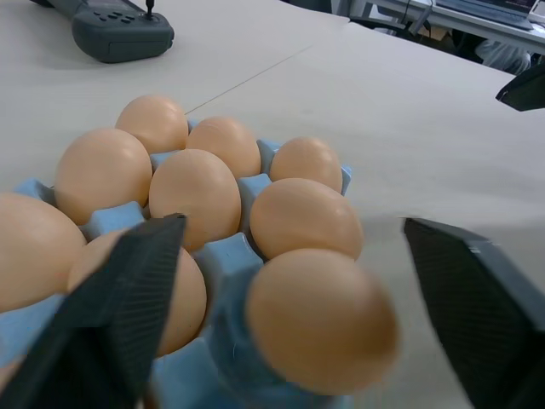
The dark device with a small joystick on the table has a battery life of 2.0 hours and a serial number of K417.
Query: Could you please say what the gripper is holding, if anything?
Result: Nothing, as far as I can see.
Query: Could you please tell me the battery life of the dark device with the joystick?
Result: It is 2.0 hours.
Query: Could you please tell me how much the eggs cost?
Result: I'm sorry, but I can't tell the price of the eggs from a photo.
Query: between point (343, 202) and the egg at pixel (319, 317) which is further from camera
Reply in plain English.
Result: Point (343, 202), it's more distant.
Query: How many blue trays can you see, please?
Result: There is one blue tray in view.
